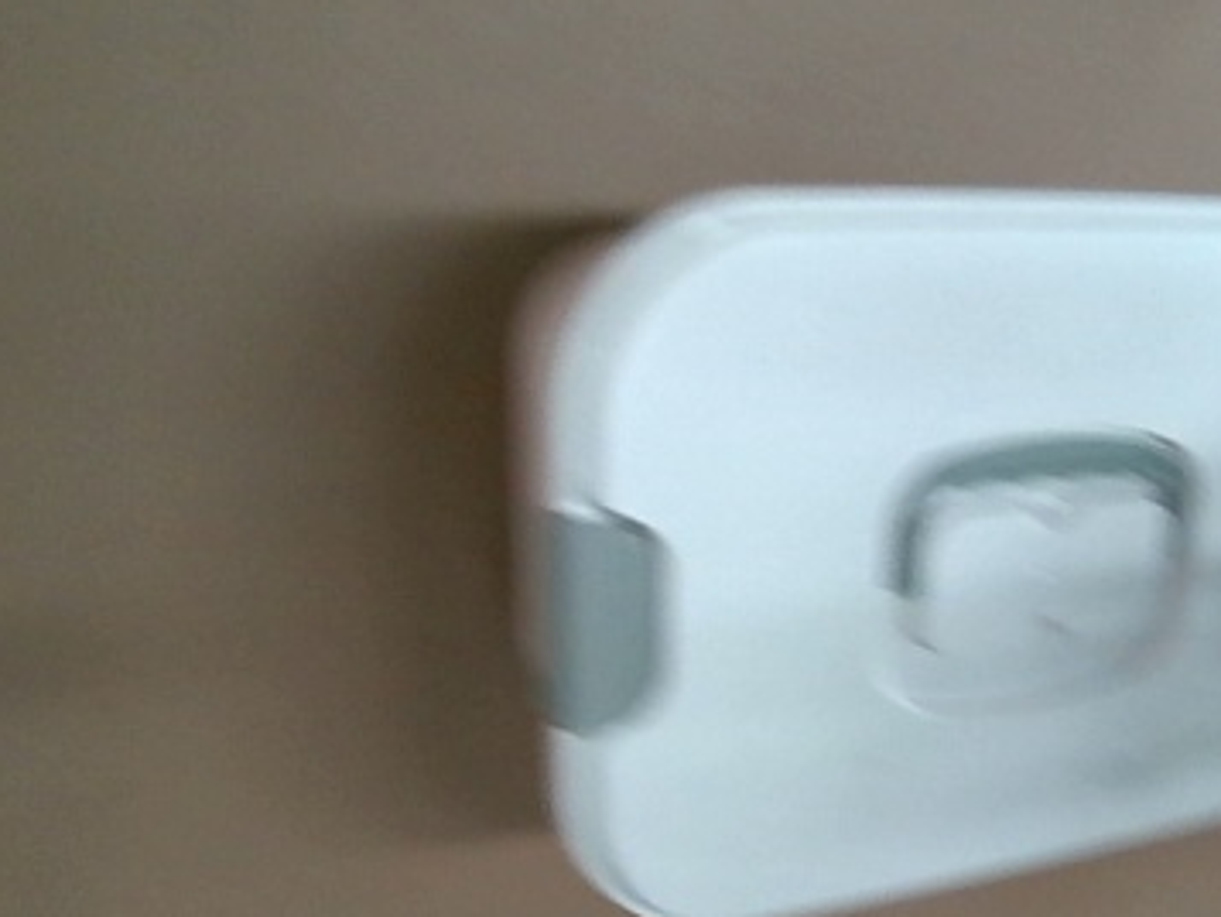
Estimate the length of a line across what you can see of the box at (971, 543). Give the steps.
True size ~ 23.8 cm
Endpoints: (971, 193), (971, 877)
Size in pixels = 877 - 193 = 684 px
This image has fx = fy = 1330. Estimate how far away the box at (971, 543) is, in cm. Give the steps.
Distance from the camera = focal length * true size / size in pixels = 1330 * 23.8 / 684 = 46.3 cm
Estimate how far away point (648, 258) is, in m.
0.365
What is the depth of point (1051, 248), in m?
0.418
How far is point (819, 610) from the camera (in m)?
0.418
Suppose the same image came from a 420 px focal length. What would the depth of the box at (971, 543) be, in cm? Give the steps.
Distance from the camera = focal length * true size / size in pixels = 420 * 23.8 / 684 = 14.6 cm
